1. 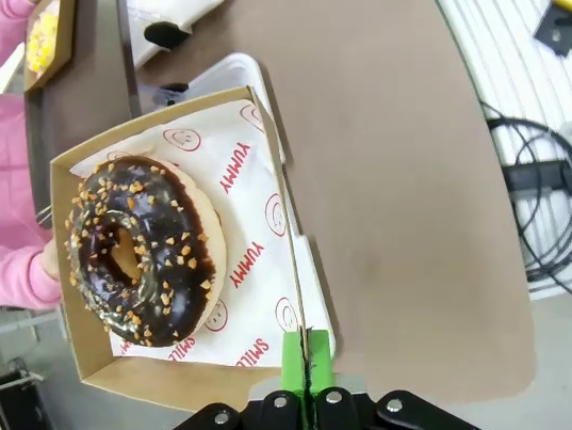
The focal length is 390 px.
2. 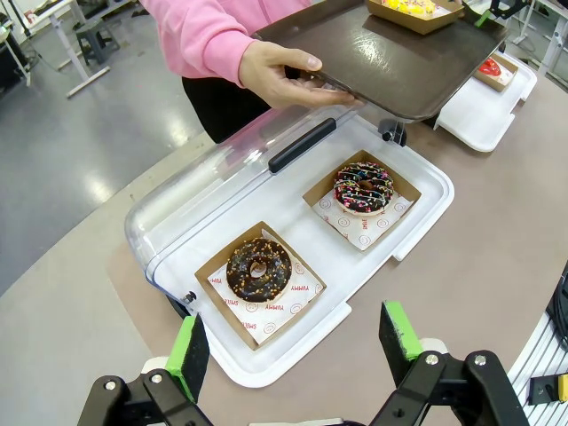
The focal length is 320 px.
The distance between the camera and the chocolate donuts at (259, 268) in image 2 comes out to 447 millimeters.
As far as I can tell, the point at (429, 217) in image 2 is 460 millimeters from the camera.
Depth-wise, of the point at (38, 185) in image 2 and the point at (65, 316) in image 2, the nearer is the point at (65, 316) in image 2.
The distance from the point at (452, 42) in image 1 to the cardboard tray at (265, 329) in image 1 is 392 millimeters.
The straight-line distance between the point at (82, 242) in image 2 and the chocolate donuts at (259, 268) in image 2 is 1592 millimeters.
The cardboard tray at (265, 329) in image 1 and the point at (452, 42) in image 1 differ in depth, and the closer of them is the cardboard tray at (265, 329) in image 1.
